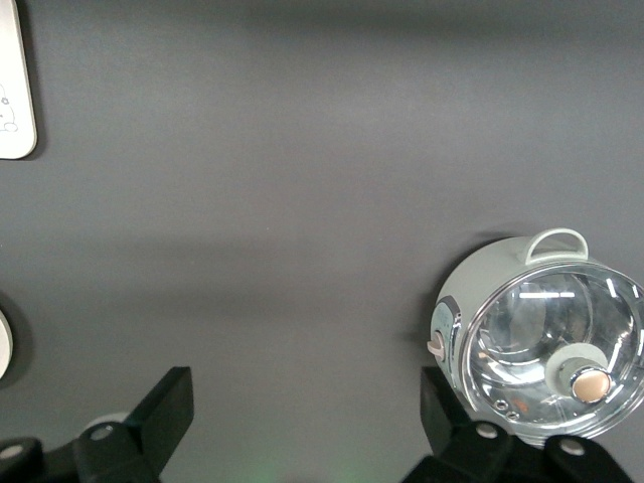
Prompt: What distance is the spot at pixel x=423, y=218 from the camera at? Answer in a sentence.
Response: In camera coordinates, the spot at pixel x=423, y=218 has a depth of 55.5 cm.

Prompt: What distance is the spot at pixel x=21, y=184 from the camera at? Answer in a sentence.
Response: In camera coordinates, the spot at pixel x=21, y=184 has a depth of 54.6 cm.

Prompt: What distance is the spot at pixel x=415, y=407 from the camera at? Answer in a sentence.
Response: In camera coordinates, the spot at pixel x=415, y=407 has a depth of 63.2 cm.

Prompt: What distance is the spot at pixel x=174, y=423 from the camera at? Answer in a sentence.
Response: In camera coordinates, the spot at pixel x=174, y=423 has a depth of 13.6 cm.

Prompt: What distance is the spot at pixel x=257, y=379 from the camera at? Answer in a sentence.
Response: In camera coordinates, the spot at pixel x=257, y=379 has a depth of 62.1 cm.

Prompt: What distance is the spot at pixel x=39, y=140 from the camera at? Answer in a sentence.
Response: In camera coordinates, the spot at pixel x=39, y=140 has a depth of 53.1 cm.

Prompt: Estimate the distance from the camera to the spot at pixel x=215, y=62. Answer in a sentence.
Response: The distance from the camera to the spot at pixel x=215, y=62 is 50.6 cm.

